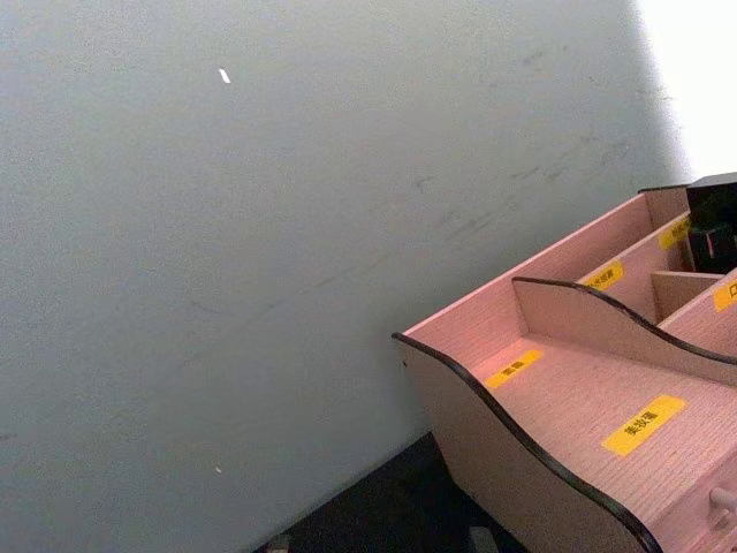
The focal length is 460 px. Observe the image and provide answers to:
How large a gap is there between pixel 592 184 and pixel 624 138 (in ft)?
0.21

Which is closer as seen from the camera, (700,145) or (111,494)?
(111,494)

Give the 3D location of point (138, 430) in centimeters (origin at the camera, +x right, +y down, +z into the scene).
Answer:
(-18.1, 12.6, 35.3)

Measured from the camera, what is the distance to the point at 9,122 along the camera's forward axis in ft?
0.97

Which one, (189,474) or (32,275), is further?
(189,474)

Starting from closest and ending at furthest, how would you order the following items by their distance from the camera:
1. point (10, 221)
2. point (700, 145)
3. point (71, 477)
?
point (10, 221)
point (71, 477)
point (700, 145)

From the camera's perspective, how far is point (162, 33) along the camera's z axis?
1.044 ft

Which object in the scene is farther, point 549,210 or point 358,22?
point 549,210

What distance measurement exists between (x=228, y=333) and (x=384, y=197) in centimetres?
17.2

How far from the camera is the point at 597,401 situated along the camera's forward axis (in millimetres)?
287

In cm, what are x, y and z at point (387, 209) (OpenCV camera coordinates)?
(1.5, -5.3, 39.6)

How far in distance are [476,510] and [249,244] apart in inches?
10.83

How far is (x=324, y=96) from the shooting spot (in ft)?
1.19

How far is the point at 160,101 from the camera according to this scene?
324 mm

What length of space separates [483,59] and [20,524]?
1.729 feet

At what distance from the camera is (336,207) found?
38.0 cm

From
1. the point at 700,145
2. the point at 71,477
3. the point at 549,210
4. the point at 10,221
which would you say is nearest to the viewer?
the point at 10,221

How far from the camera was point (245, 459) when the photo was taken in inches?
15.23

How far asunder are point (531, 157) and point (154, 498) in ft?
1.47

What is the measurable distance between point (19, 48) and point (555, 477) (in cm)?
41.0

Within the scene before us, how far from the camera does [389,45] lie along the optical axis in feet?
1.23

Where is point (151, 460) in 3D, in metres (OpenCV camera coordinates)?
(-0.175, 0.152, 0.360)

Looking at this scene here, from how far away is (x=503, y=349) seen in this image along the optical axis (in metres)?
0.38
